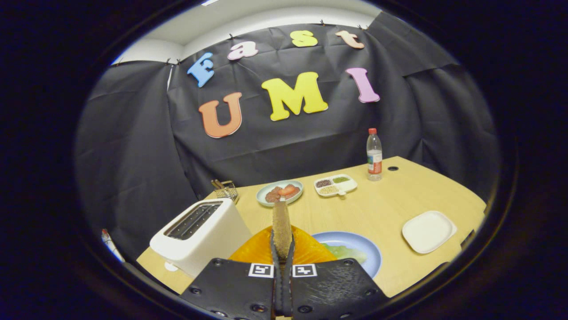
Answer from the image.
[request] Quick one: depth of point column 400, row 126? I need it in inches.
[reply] 28.9 inches.
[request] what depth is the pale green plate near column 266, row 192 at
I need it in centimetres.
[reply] 64.1 centimetres.
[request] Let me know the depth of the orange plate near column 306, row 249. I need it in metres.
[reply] 0.090 metres.
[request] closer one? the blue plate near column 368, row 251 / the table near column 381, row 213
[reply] The blue plate.
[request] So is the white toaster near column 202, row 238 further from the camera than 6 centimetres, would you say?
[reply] Yes.
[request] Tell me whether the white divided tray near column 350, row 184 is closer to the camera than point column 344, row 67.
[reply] Yes.
